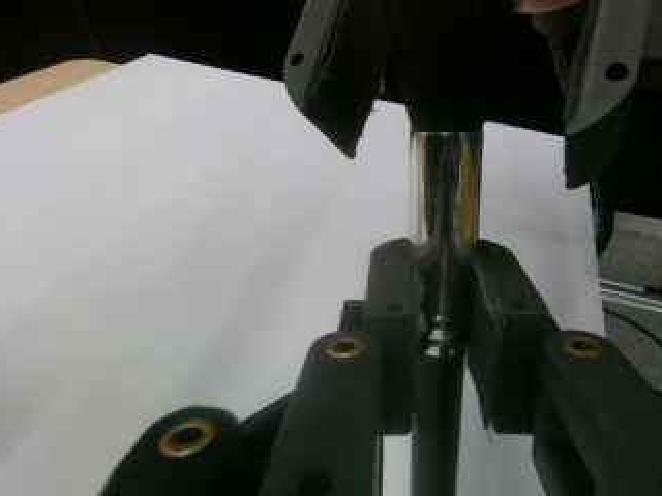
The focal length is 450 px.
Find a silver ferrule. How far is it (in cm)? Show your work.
Location: (445, 151)
Edges: (442, 354), (447, 133)
Size in pixels = sqrt((447 - 442)^2 + (354 - 133)^2) = 221 px
True size: about 4.3 cm
Distance = focal length * true size / size in pixels = 450 * 4.3 / 221 = 8.8 cm
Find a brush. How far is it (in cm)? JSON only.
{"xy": [447, 34], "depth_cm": 7.2}
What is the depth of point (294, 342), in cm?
23.3
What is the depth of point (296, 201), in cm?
32.7
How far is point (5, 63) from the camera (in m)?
1.092
